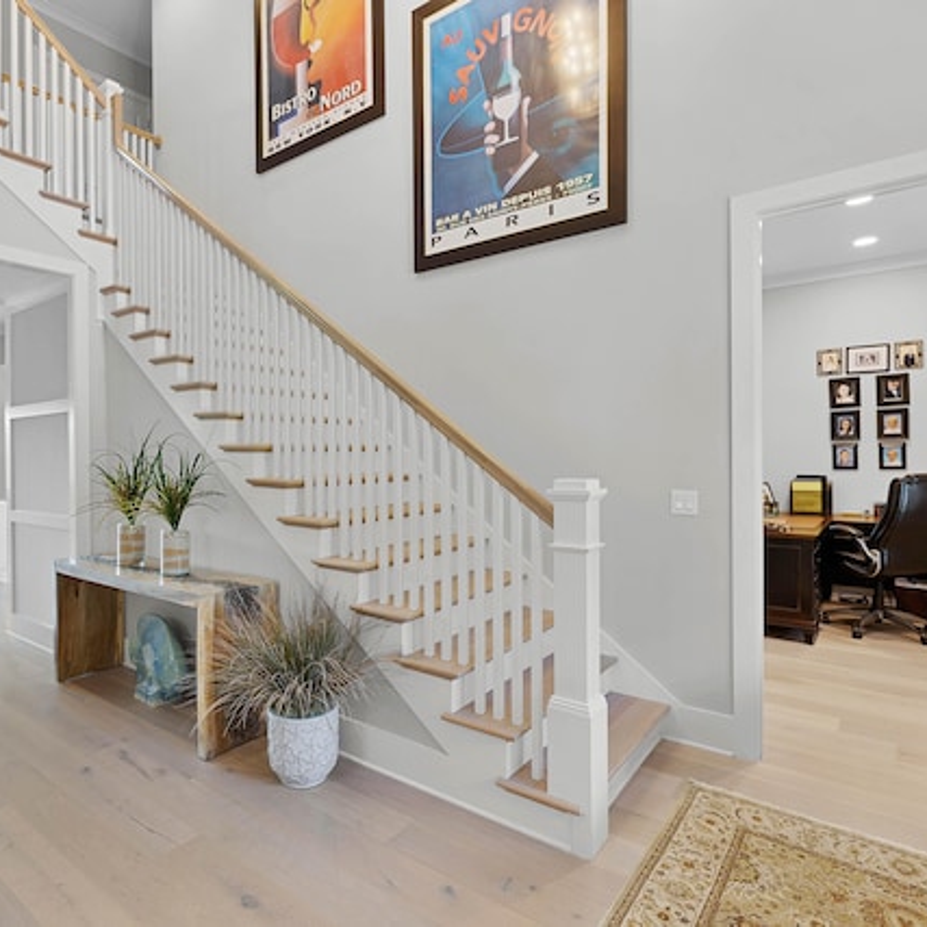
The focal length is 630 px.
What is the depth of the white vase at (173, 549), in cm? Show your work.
Opposite edges: (175, 529), (175, 577)
Physical size ~ 23.9 cm
Size in the image = 577 - 529 = 48 px
Distance = focal length * physical size / size in the image = 630 * 23.9 / 48 = 313.7 cm
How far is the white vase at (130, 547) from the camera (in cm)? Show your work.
Opposite edges: (130, 523), (130, 567)
Physical size ~ 24.5 cm
Size in the image = 567 - 523 = 44 px
Distance = focal length * physical size / size in the image = 630 * 24.5 / 44 = 350.8 cm
